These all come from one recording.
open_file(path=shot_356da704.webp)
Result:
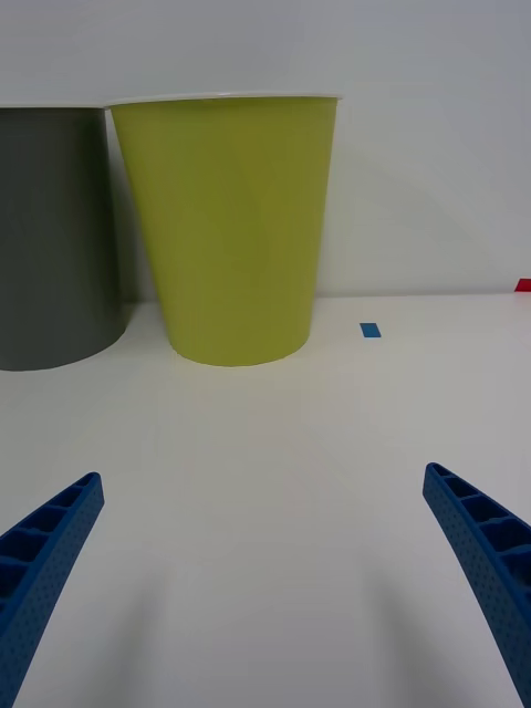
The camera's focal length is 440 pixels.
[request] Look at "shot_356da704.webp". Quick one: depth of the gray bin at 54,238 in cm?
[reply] 37.9
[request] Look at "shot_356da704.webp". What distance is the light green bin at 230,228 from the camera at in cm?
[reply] 35.4
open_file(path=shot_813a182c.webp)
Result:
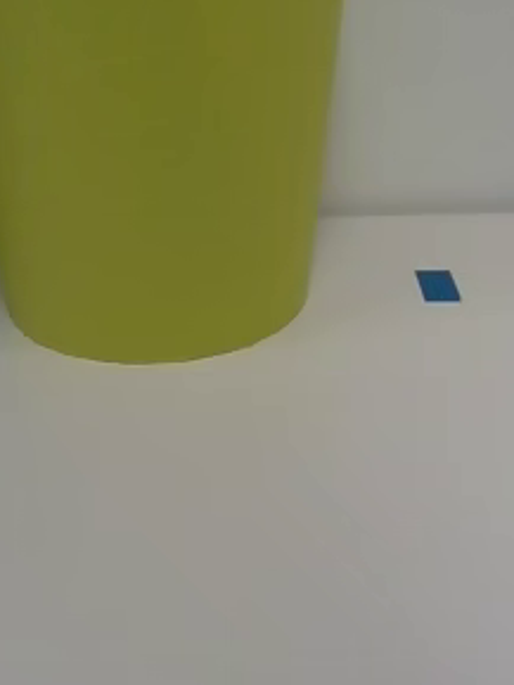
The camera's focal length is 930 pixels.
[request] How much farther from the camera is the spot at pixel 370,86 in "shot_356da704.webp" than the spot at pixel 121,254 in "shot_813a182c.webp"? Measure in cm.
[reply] 7.1
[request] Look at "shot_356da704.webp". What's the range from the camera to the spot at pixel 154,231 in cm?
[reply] 37.9
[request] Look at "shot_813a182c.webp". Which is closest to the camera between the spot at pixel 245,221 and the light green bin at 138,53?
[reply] light green bin at 138,53
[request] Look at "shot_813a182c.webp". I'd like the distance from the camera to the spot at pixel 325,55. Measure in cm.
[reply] 40.4
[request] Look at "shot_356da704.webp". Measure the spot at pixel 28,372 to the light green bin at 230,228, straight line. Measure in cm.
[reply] 24.9
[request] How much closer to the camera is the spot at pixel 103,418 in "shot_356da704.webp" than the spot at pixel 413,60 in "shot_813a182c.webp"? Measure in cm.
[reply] 19.0
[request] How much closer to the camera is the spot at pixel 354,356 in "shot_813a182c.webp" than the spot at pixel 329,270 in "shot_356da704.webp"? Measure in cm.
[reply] 13.9
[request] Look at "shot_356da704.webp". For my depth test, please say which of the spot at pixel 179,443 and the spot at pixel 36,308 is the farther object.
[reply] spot at pixel 36,308
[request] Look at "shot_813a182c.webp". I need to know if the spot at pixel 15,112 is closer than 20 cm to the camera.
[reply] No
